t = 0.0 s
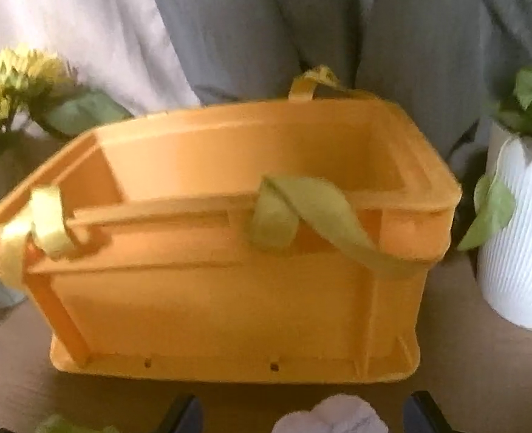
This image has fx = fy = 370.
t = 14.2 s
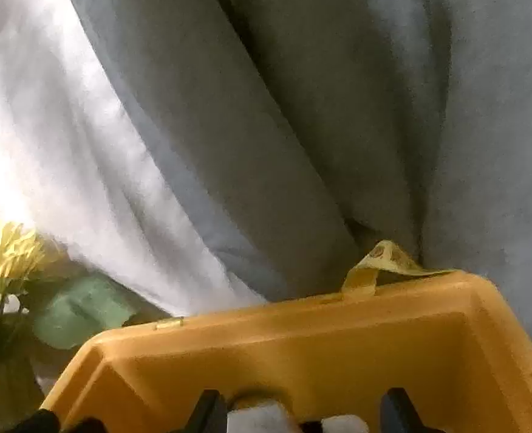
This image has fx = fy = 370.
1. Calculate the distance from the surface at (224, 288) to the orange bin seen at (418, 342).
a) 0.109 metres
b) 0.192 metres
b
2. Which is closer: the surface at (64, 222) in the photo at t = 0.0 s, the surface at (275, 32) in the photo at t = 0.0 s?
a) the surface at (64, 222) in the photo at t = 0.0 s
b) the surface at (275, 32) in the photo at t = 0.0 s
a
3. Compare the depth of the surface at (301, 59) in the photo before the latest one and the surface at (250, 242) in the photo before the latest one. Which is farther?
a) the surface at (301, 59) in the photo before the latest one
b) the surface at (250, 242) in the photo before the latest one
a
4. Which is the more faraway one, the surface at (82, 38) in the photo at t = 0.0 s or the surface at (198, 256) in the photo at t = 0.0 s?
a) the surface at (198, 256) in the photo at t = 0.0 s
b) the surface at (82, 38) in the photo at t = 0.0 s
b
